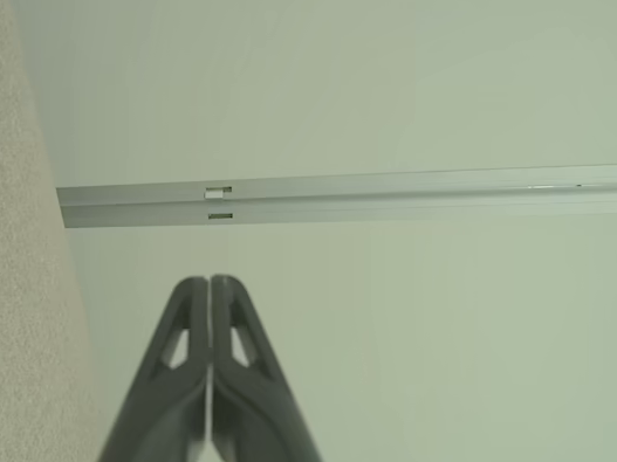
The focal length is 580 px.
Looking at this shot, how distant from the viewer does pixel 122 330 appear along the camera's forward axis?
86.2 cm

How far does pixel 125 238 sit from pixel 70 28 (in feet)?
0.94

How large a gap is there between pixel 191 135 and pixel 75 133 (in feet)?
0.48

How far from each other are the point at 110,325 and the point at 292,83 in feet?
1.50

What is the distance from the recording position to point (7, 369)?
0.30 meters

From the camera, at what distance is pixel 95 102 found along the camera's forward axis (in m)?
0.68

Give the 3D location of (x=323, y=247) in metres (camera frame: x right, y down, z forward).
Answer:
(0.021, 0.024, 0.830)

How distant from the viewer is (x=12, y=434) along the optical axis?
0.29 metres

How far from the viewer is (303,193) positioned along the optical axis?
0.78 metres

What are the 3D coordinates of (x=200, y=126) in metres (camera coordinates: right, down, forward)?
(-0.132, -0.129, 0.712)

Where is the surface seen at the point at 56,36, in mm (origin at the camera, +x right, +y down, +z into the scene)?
(-287, -227, 634)

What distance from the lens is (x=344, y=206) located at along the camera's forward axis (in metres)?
0.80

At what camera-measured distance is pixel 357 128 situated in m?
0.75

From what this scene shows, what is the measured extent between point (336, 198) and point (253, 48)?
22.8 cm

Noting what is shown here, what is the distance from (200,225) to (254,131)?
15.4 cm

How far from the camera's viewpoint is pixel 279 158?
74.7 cm

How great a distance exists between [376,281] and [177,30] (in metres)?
0.44

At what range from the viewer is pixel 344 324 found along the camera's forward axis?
89.8 cm
